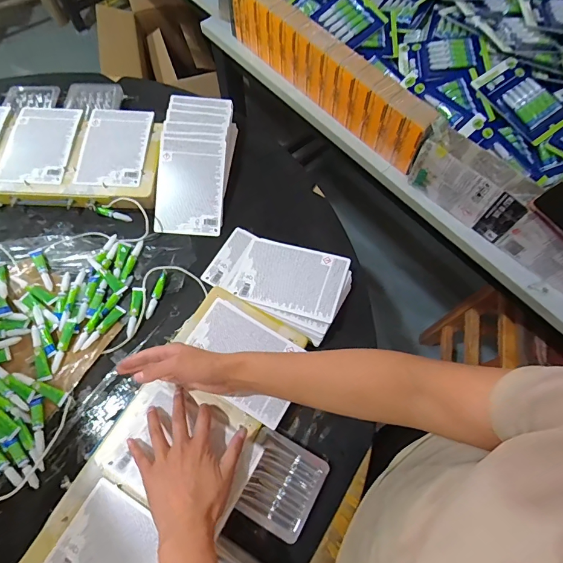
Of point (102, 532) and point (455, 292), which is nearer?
point (102, 532)

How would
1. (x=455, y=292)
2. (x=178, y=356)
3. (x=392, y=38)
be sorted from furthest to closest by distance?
(x=455, y=292) > (x=392, y=38) > (x=178, y=356)

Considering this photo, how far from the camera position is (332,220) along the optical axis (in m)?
0.675

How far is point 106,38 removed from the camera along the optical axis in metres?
1.314

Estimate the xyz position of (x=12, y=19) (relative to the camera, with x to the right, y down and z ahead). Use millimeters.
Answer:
(-1409, -1374, 1968)

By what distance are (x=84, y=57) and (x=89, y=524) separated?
2.344m

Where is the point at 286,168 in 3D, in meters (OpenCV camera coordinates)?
(0.008, -0.211, 0.698)

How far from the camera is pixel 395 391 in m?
0.386

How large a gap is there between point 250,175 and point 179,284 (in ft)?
0.766

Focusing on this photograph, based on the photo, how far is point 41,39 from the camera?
1997 millimetres

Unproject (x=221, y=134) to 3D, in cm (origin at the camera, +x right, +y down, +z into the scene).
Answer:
(-10.6, -26.3, 67.0)

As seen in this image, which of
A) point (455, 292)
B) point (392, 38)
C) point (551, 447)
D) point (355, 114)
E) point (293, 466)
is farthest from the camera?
point (455, 292)

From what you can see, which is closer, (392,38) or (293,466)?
(293,466)

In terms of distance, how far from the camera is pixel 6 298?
579mm

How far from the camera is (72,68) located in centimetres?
205.2

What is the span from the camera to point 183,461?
425 mm

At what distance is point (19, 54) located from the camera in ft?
6.579

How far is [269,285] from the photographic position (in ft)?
1.952

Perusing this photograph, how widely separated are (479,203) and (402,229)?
71.0 cm

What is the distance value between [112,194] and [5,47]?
82.41 inches

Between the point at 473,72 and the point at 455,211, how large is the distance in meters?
0.293

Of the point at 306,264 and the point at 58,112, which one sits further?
the point at 58,112

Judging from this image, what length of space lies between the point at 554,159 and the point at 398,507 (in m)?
0.638
